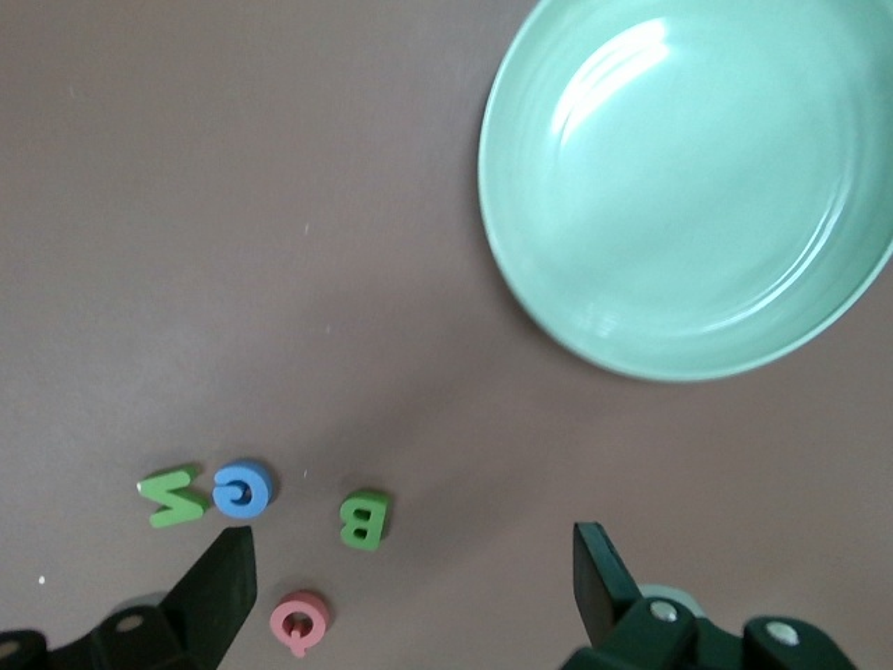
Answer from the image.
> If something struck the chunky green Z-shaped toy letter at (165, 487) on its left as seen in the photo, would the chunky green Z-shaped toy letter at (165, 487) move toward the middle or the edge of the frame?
The middle
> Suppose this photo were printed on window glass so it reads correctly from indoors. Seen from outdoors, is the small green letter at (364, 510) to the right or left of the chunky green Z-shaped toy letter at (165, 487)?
Left
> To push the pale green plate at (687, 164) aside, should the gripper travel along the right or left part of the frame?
Right
